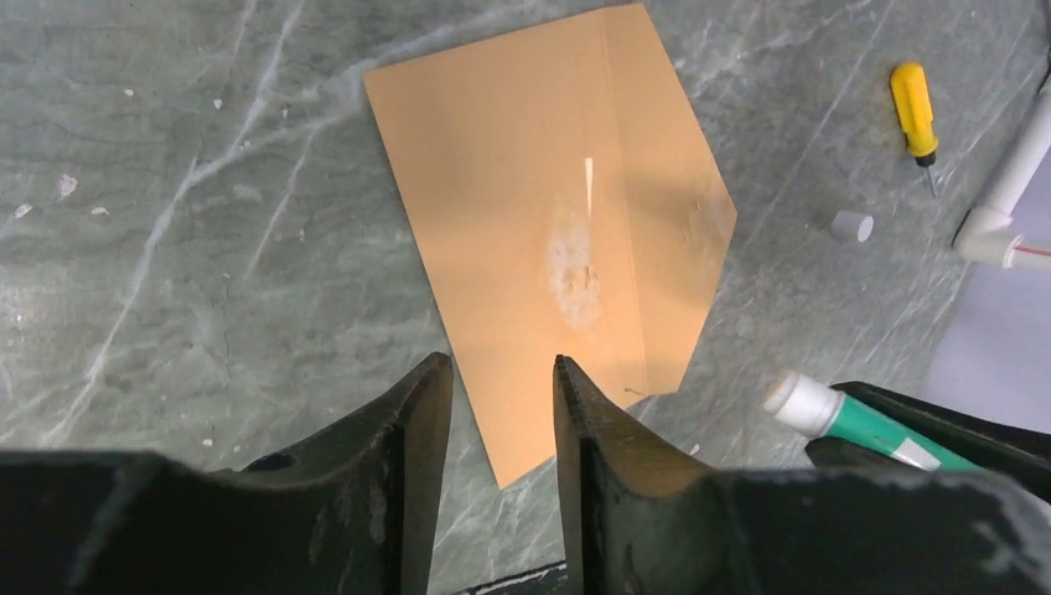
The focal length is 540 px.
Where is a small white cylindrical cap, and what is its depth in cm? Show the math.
Position in the image: (804, 403)
Edge pixels: (790, 426), (816, 380)
Apparent size = √((816 - 790)² + (426 - 380)²) = 53 px
Real size ≈ 1.7 cm
Depth = focal length × real size / apparent size = 540 × 1.7 / 53 = 17.3 cm
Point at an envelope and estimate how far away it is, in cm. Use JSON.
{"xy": [567, 201], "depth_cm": 25.5}
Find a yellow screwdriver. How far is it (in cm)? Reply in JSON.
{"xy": [910, 93], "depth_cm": 37.3}
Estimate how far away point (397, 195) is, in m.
0.213
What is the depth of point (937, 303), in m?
0.577
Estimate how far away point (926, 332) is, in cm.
58.8
